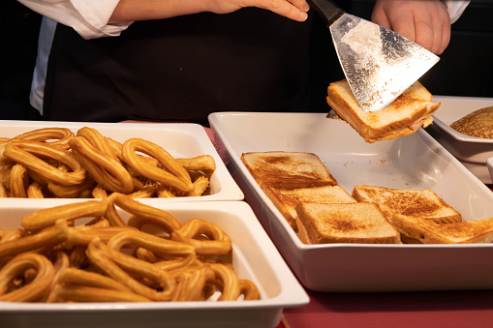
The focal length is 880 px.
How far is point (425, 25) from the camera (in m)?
1.192
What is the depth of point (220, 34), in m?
1.274
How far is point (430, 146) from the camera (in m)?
1.167
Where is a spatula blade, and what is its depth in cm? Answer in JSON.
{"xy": [378, 61], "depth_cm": 107.2}
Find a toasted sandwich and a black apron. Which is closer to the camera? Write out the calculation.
Toasted sandwich: pixel (386, 117), depth ≈ 107.9 cm
Black apron: pixel (183, 70), depth ≈ 128.4 cm
Comparison: 107.9 < 128.4
Answer: toasted sandwich
